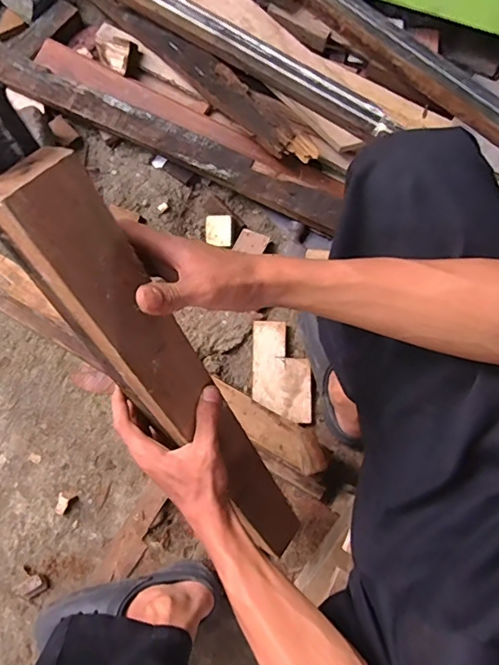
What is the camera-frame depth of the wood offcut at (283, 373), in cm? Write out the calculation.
Edge pixels: (282, 321), (282, 416)
True span across the line of sight ≈ 16.7 cm
Span in pixels = 416 - 321 = 95 px
Focal length ≈ 490 px
Depth = focal length × true span / span in pixels = 490 × 16.7 / 95 = 86.1 cm
